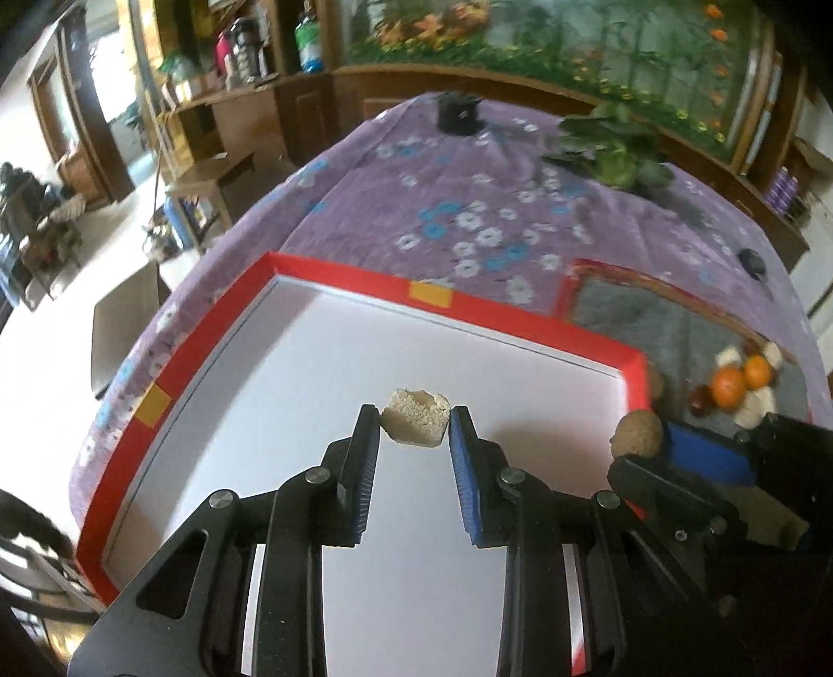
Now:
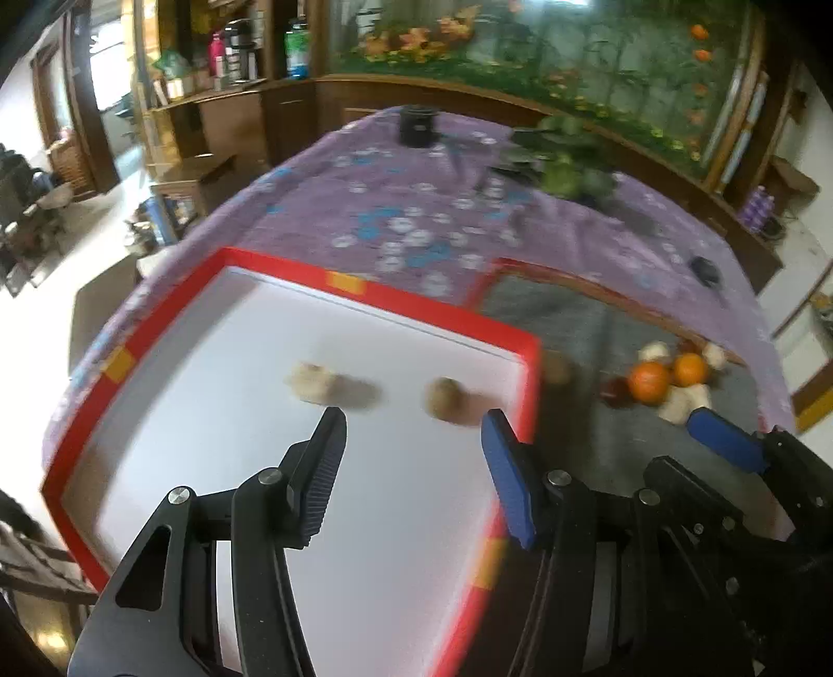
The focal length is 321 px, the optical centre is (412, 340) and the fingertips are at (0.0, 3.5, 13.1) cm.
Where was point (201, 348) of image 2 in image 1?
[251, 378]
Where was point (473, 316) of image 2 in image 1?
[568, 327]
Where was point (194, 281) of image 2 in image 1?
[236, 295]
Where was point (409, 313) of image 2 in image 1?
[501, 327]
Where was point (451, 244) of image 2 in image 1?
[525, 243]
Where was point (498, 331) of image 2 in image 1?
[596, 345]
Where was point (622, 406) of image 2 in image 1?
[704, 414]
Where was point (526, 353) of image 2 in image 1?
[627, 368]
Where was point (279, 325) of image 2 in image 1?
[348, 345]
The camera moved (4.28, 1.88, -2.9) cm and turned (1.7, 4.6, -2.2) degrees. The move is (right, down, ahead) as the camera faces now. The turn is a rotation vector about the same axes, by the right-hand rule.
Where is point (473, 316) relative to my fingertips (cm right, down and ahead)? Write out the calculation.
Same point in image 1: (568, 327)
Lens distortion: too large to triangulate
Depth ≈ 20.1 cm
Right of the camera = (x - centre x) × depth / focal length = (473 - 412) × 20.1 / 321 = 3.8 cm
Down from the camera = (y - centre y) × depth / focal length = (316 - 340) × 20.1 / 321 = -1.5 cm
Offset = (right, down, depth) - fingertips = (3.8, -1.5, 20.1) - (0.0, 3.5, 13.1) = (3.8, -5.0, 7.0) cm
Would the fingertips close on that exact spot? no
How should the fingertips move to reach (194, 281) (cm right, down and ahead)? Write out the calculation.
Same point in image 1: (236, 295)
Lens distortion: too large to triangulate
Depth ≈ 21.7 cm
Right of the camera ≈ -18.0 cm
Down from the camera ≈ -4.9 cm
Offset = (right, down, depth) - fingertips = (-18.0, -4.9, 21.7) - (0.0, 3.5, 13.1) = (-18.0, -8.4, 8.6) cm
Would the fingertips close on that exact spot? no
